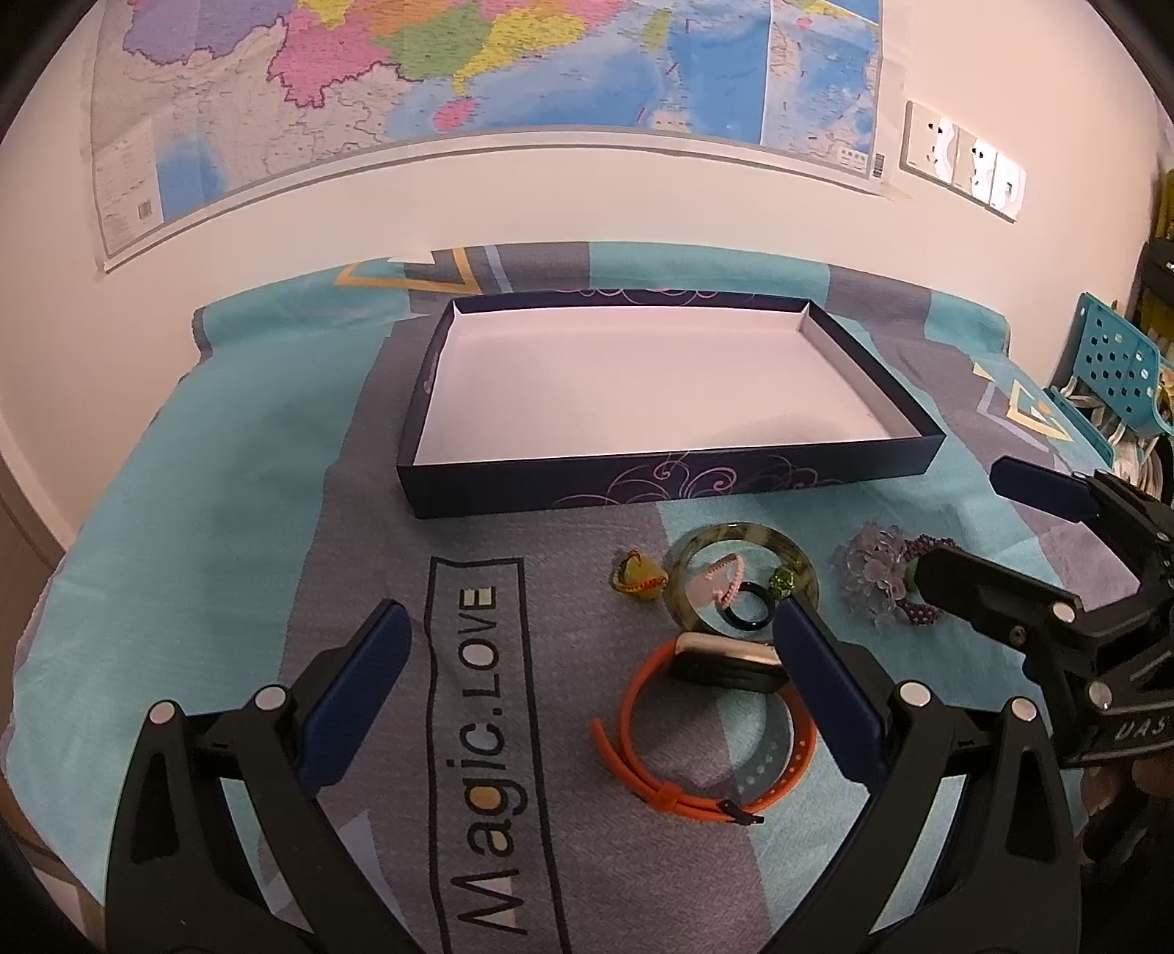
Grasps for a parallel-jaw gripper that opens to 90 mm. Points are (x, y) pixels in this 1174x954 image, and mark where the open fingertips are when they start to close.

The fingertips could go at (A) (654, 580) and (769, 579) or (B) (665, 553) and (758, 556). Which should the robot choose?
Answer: A

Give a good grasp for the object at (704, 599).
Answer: [[670, 594], [757, 598]]

